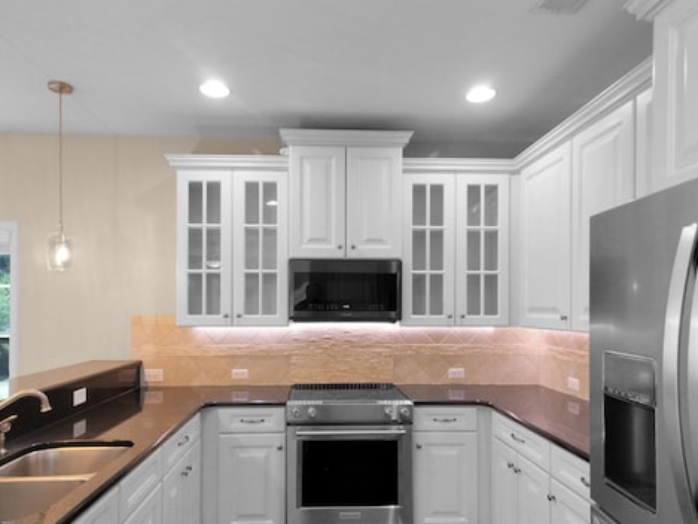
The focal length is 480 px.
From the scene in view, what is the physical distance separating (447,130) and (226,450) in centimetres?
249

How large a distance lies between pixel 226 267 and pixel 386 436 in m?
1.43

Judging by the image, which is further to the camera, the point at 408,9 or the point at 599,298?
the point at 408,9

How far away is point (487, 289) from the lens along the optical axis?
3177 millimetres

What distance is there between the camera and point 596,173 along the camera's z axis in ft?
7.25

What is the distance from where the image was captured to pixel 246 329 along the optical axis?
3336 millimetres

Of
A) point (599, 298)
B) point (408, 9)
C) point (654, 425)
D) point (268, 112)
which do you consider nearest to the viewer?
point (654, 425)

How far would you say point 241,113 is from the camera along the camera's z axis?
116 inches

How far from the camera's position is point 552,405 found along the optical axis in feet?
8.83

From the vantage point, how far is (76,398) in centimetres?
242

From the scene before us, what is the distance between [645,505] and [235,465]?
213 cm

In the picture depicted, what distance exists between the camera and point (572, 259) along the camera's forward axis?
2.41 meters

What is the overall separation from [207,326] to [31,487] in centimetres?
153

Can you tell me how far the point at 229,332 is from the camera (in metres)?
3.32

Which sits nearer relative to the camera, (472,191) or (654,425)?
(654,425)

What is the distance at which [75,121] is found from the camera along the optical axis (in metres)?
3.07

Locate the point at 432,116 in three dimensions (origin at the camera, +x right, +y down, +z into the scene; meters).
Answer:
(0.52, -0.91, 3.02)

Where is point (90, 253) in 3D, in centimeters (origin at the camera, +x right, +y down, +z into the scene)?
(-184, -6, 333)

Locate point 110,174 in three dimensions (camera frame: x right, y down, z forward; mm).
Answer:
(-1698, -618, 3347)

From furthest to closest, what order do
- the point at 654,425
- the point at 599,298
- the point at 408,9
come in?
the point at 408,9 → the point at 599,298 → the point at 654,425

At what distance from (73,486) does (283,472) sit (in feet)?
4.34

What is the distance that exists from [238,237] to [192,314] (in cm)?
58

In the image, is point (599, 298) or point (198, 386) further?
point (198, 386)
